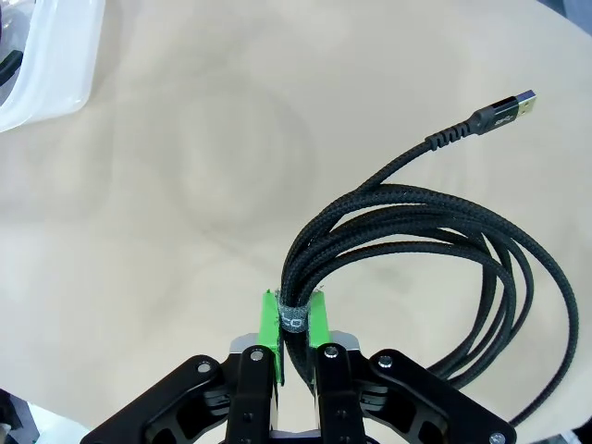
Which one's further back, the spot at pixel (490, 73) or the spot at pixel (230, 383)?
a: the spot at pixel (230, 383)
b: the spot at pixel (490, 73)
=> b: the spot at pixel (490, 73)
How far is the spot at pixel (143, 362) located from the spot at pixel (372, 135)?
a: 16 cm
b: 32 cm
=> b: 32 cm
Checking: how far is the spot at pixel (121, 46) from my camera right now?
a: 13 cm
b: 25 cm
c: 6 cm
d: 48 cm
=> b: 25 cm
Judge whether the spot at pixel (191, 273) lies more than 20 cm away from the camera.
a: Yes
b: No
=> a: Yes
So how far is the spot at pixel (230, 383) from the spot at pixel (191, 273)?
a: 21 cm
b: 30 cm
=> a: 21 cm
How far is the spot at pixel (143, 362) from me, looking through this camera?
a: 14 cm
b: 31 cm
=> b: 31 cm
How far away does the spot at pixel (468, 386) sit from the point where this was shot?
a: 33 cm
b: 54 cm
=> a: 33 cm
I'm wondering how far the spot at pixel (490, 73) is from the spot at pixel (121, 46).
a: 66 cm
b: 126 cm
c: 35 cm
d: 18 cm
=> c: 35 cm
